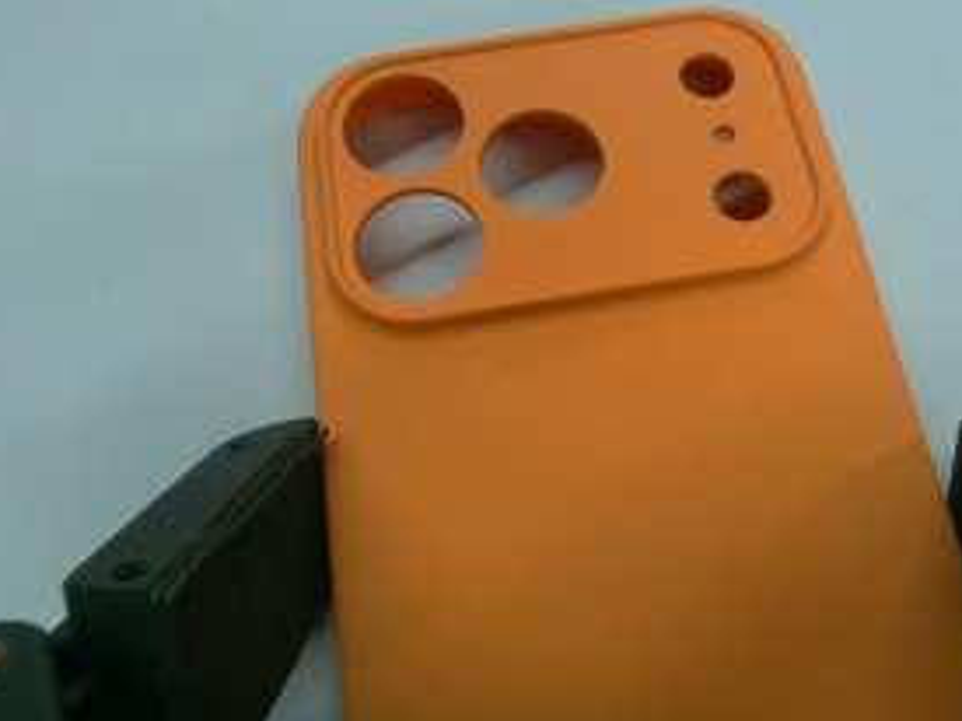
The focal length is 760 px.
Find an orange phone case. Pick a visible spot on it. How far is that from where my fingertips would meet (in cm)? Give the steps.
Where the fingertips would meet: pixel (618, 467), depth ~ 11.4 cm
Orange phone case: pixel (662, 642), depth ~ 8.0 cm
Ahead = object depth - fingertip depth = 8.0 - 11.4 = -3.4 cm
Right of the fingertips ~ 0.2 cm
Down from the fingertips ~ 1.6 cm
Distance = sqrt(ahead**2 + right**2 + down**2) = sqrt((-3.4)**2 + 0.2**2 + 1.6**2) = 3.8 cm
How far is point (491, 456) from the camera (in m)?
0.086
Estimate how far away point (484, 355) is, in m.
0.089
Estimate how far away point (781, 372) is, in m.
0.087
